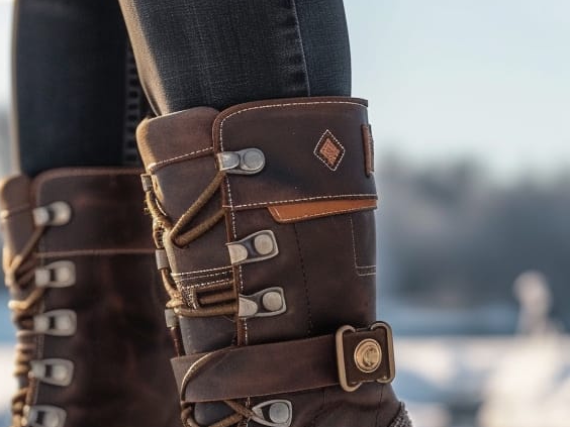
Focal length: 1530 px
(1) Please tell me the depth of the boot shaft at pixel column 86, row 332 as seen from the camera. Give it in centimetres.
Solution: 98.8 cm
(2) How far away does point column 281, row 278 sit from the point where this was shot? Give it in centimetres.
Solution: 80.4 cm
(3) How far from the leather strap on boot at pixel column 289, row 366 is point column 317, row 64? Give it in centimetres.
Solution: 16.3 cm
(4) What depth does the camera see the leather strap on boot at? Give it in centimetres.
Solution: 79.8 cm
(5) Checking: how far is point column 331, row 295 from my camera right now? Give it in centimetres.
Solution: 81.6 cm
(6) From this vantage point, how far off is point column 317, row 64? Give it in centimetres.
Solution: 81.8 cm
(7) If I'm looking through this camera, how far away is point column 78, row 206? Give it in centimetres.
Solution: 98.4 cm
